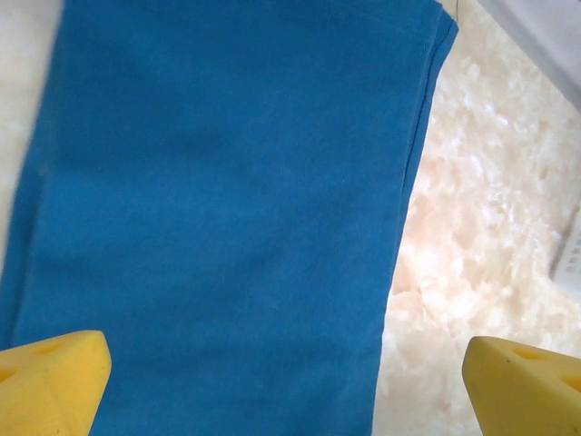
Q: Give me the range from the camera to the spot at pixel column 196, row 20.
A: The camera sees the spot at pixel column 196, row 20 at a depth of 20.5 cm.
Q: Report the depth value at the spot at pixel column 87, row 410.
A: The distance between the lens and the spot at pixel column 87, row 410 is 8.7 cm.
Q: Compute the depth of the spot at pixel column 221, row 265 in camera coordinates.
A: The camera is separated from the spot at pixel column 221, row 265 by 22.4 cm.
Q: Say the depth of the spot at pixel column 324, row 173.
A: The z-distance from the camera to the spot at pixel column 324, row 173 is 24.9 cm.
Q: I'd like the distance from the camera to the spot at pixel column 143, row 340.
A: In this image, the depth of the spot at pixel column 143, row 340 is roughly 20.5 cm.
